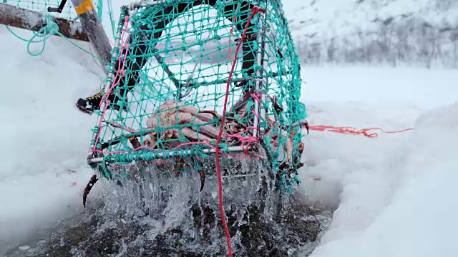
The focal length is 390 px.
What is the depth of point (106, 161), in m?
1.816
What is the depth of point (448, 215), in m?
1.188
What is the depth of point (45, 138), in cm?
247.8
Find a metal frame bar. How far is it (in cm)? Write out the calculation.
Position in the image: (173, 152)
Edges: (90, 160), (242, 148)
Apparent size = √((242 - 90)² + (160 - 148)²) = 152 px
Actual size ≈ 66.0 cm
Distance from the camera = focal length × actual size / apparent size = 390 × 66.0 / 152 = 169.3 cm
